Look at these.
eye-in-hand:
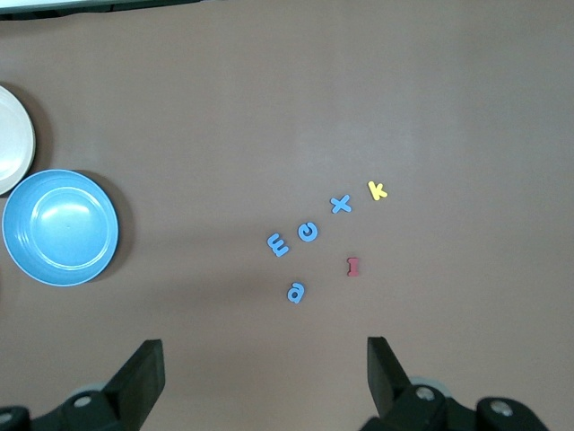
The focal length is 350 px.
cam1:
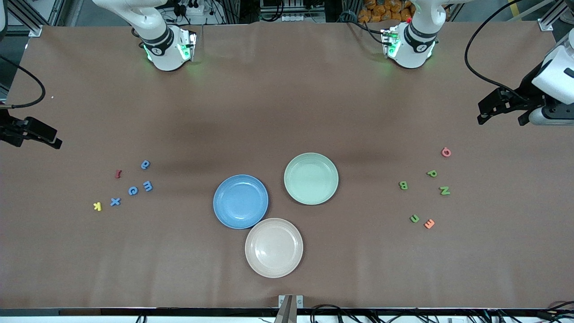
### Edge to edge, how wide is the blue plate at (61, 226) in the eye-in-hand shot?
Just about 19.8 centimetres.

